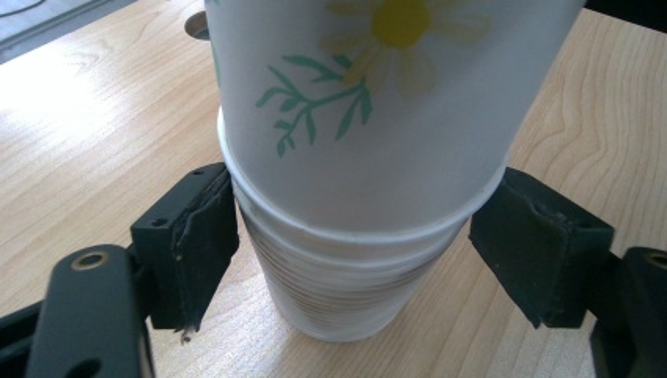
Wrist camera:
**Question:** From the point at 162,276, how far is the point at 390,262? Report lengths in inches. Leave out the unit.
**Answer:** 1.9

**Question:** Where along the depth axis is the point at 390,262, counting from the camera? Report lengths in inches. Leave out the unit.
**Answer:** 2.9

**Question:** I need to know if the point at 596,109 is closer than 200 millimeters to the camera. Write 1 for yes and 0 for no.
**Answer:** 0

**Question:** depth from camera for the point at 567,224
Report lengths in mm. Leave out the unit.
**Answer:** 70

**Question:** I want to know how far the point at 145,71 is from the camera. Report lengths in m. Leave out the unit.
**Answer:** 0.262

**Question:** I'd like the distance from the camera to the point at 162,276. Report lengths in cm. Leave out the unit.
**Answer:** 7.2

